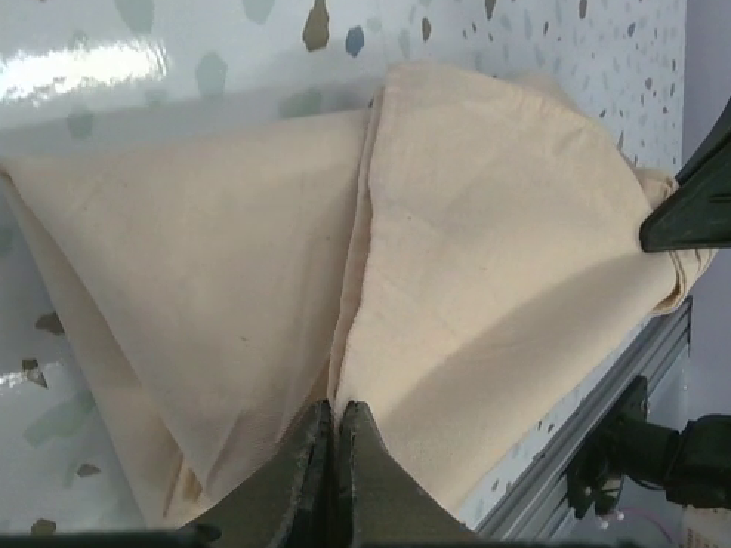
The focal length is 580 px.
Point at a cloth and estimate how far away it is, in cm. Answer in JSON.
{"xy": [425, 255], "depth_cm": 20.8}
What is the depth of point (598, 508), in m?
0.651
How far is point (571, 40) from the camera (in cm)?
45.5
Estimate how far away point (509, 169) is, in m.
0.252
